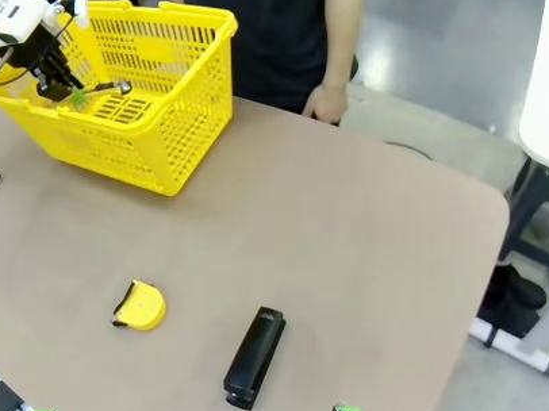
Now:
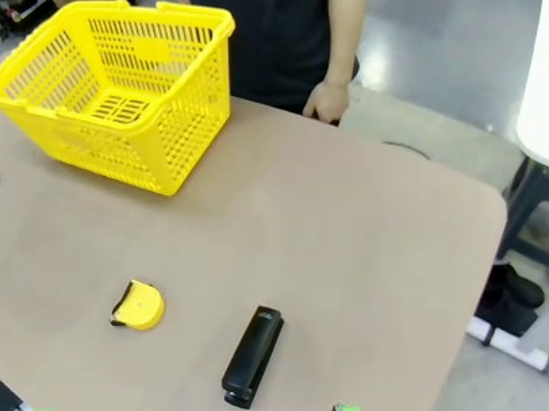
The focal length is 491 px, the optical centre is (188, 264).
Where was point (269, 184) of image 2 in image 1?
[271, 185]
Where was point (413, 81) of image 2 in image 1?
[415, 82]
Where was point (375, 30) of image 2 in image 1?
[377, 30]
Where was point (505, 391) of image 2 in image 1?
[506, 392]
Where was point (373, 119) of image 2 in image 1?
[376, 120]
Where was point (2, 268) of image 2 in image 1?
[3, 268]
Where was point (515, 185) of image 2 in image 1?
[518, 186]
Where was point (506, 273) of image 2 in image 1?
[508, 274]
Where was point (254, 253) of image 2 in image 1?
[256, 254]
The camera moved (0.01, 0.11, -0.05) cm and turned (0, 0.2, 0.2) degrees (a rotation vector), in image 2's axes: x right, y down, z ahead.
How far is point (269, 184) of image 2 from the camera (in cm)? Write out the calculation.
Match in image 1: (271, 185)
Lens distortion: small
With the camera's turn undone = (271, 185) rotated by (0, -0.2, -0.2) degrees = (269, 185)
Shift in y = 185 - 184 = 1 px, too small to triangulate
Depth ≈ 70.1 cm
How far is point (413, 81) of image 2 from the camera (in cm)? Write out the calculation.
Match in image 1: (415, 82)
Lens distortion: too large to triangulate
Depth ≈ 195.4 cm
